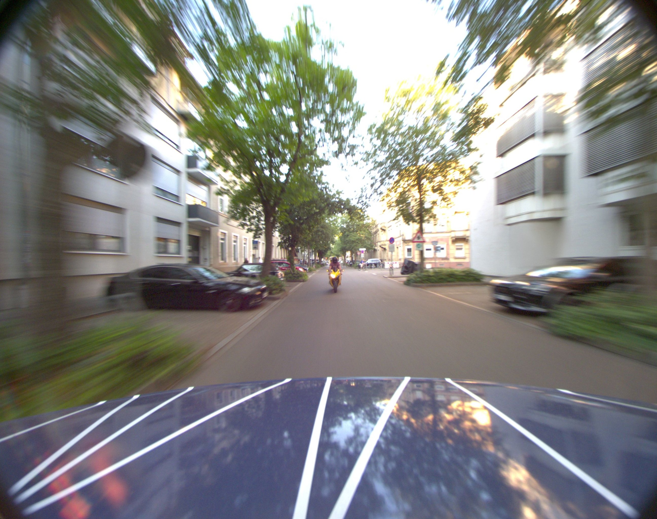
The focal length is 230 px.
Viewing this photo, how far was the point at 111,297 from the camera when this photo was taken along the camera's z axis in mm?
2846

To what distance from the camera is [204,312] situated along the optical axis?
673 cm

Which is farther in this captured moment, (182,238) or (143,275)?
(182,238)

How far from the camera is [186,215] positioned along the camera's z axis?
45.1 ft

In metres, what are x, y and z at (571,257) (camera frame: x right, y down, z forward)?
(11.16, -0.20, 10.65)

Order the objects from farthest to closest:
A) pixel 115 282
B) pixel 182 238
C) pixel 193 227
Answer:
pixel 193 227 → pixel 182 238 → pixel 115 282

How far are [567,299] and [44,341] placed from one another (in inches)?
361

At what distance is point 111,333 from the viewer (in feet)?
9.47

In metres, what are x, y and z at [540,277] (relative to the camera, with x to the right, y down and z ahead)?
(6.14, 0.44, 6.72)

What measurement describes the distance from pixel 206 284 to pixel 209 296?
519mm

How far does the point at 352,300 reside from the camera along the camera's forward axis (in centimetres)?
921

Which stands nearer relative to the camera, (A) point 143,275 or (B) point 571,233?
(A) point 143,275

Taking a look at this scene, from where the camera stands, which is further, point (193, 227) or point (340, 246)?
point (340, 246)

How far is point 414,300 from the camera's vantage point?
9230 mm

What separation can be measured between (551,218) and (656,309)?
9185 millimetres

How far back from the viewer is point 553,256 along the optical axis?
1157 cm

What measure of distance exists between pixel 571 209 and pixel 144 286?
56.7 ft

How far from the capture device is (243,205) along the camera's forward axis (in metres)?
8.91

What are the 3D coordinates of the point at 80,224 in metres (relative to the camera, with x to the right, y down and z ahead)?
(-8.72, -1.31, 8.06)

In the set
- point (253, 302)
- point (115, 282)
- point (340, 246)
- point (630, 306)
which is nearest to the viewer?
point (115, 282)

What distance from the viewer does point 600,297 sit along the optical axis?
4.80m

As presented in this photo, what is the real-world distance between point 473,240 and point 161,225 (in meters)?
20.9

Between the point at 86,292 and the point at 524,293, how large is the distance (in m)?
13.7
